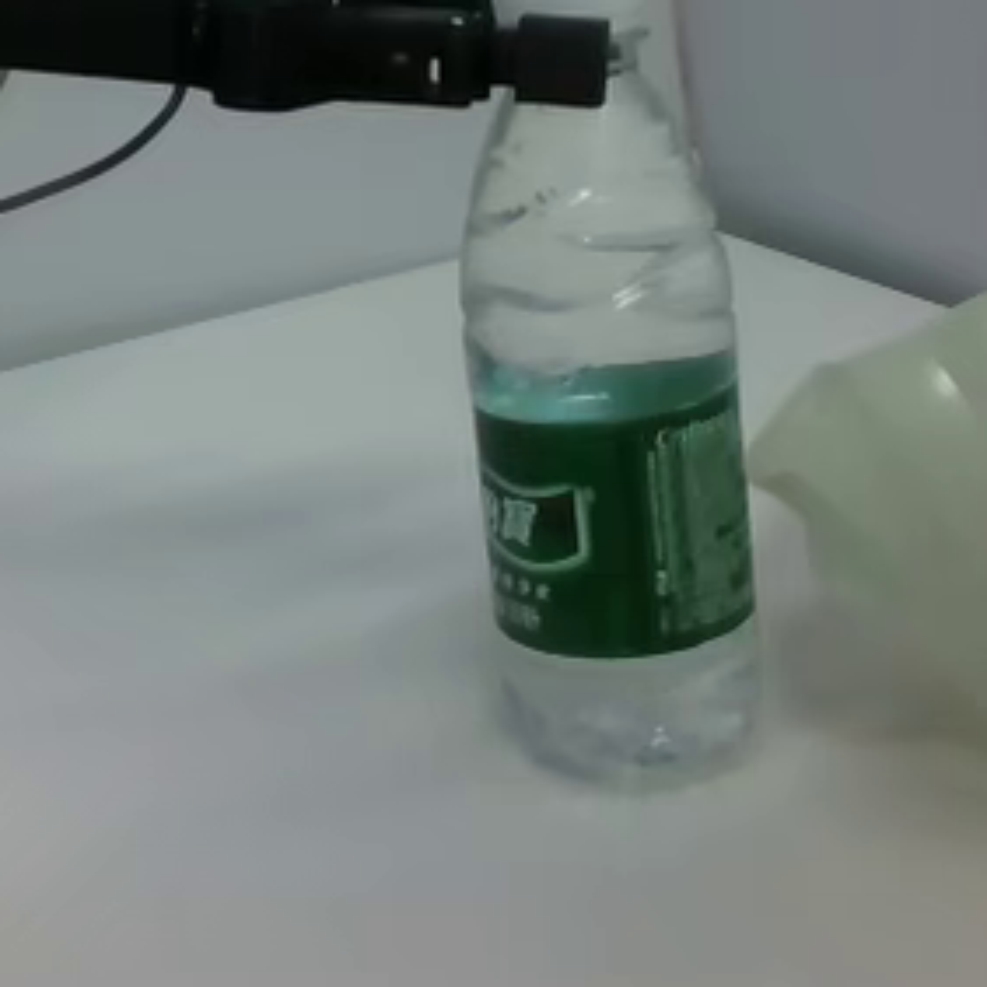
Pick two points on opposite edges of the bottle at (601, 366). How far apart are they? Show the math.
Actual size ≈ 5.6 cm
Edges: (470, 379), (731, 355)
Size in the image = √((731 − 470)² + (379 − 355)²) = 262 px
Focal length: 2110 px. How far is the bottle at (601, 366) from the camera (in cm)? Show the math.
Distance = focal length × actual size ÷ size in the image = 2110 × 5.6 ÷ 262 = 45.1 cm
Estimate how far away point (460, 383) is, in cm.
75.2
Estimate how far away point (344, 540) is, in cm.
62.8
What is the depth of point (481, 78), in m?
0.44
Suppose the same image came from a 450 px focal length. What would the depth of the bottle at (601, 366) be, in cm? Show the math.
Distance = focal length × actual size ÷ size in the image = 450 × 5.6 ÷ 262 = 9.6 cm
